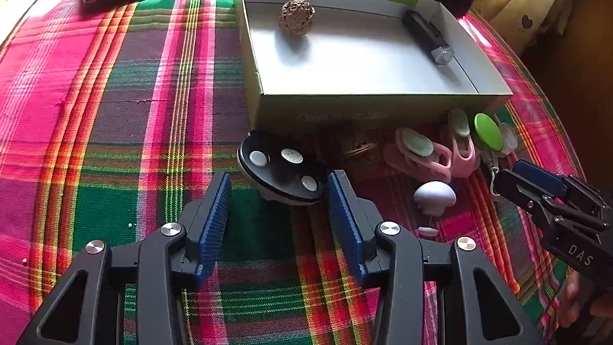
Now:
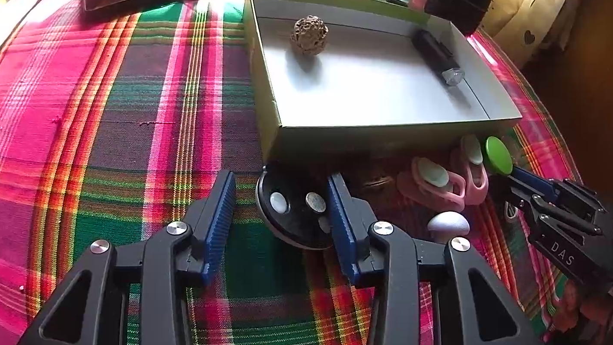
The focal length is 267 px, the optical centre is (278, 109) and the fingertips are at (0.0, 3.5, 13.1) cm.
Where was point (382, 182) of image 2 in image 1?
[365, 149]
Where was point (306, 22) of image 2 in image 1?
[292, 4]
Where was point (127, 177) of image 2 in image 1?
[125, 150]
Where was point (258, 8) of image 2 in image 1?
out of view
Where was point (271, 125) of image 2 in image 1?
[254, 94]
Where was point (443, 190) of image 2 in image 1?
[429, 159]
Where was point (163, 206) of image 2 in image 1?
[158, 174]
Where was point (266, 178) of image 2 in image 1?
[247, 139]
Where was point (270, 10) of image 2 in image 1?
out of view
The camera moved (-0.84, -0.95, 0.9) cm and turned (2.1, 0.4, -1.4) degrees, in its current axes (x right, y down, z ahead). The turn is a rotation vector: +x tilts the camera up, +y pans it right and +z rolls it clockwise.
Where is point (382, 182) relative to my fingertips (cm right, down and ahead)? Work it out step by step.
Match in image 1: (365, 149)
Lens distortion: too large to triangulate
Depth ≈ 11.5 cm
Right of the camera ≈ 4.9 cm
Down from the camera ≈ 3.4 cm
From the fingertips = (right, down, depth) − fingertips = (4.9, 3.4, 11.5) − (0.0, 3.5, 13.1) = (4.9, -0.1, -1.6) cm
Is that point where the fingertips would close? maybe
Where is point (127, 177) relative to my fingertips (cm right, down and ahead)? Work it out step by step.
Match in image 1: (125, 150)
Lens distortion: too large to triangulate
Depth ≈ 11.6 cm
Right of the camera ≈ -7.6 cm
Down from the camera ≈ 3.4 cm
From the fingertips = (right, down, depth) − fingertips = (-7.6, 3.4, 11.6) − (0.0, 3.5, 13.1) = (-7.6, -0.1, -1.5) cm
Is that point where the fingertips would close? no
